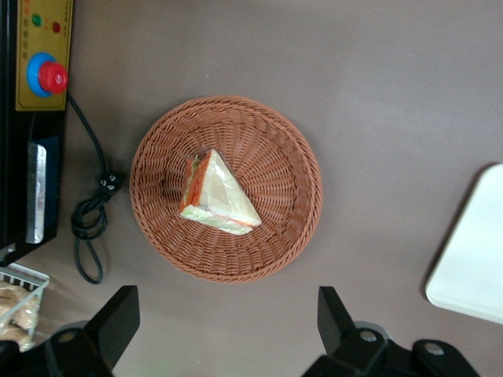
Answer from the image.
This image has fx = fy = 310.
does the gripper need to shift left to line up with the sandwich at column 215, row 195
yes
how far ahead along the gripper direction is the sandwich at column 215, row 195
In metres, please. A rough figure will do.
0.25 metres or so.
